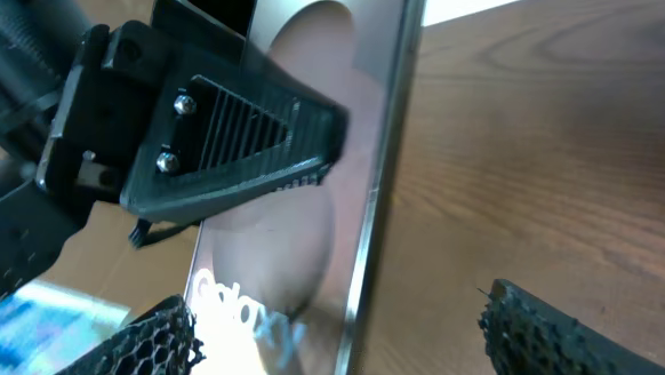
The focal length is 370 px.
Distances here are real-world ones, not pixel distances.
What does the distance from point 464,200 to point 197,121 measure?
369 mm

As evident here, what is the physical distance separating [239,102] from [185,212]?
42mm

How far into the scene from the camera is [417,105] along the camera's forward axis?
0.589 m

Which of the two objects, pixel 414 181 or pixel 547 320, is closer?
pixel 547 320

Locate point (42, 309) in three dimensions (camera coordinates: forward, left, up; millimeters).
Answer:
(752, 599, -252)

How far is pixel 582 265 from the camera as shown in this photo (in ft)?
1.030

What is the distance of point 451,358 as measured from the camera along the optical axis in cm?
35.7

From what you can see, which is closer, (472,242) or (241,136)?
(241,136)

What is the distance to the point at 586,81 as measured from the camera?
0.393 meters

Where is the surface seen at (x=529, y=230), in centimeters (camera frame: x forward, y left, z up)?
(36.2, -19.1, -4.1)

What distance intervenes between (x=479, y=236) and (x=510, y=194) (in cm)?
5.4

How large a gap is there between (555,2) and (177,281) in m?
0.903

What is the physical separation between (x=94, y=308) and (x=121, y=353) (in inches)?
35.79

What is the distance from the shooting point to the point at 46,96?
0.581 ft

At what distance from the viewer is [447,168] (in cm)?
47.9

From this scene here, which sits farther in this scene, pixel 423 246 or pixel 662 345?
pixel 423 246

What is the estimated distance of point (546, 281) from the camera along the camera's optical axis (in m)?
0.329

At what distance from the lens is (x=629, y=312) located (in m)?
0.277

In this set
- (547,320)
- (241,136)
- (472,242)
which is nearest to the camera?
(547,320)

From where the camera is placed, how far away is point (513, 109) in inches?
17.58

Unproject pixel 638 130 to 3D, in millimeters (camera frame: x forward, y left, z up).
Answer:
(332, -273, 51)

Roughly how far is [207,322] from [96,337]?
0.892 m

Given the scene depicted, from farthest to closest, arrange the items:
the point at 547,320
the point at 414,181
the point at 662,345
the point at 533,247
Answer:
the point at 414,181, the point at 533,247, the point at 662,345, the point at 547,320
